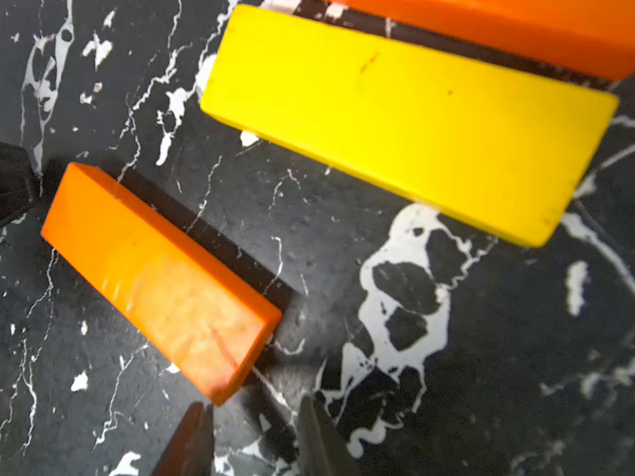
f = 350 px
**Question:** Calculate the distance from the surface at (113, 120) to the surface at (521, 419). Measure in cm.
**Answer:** around 15.0 centimeters

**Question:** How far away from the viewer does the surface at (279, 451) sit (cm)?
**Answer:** around 10.5 centimeters

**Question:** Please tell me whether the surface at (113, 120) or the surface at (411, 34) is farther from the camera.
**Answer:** the surface at (113, 120)

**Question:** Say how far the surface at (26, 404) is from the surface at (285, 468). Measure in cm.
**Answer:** around 11.5 centimeters

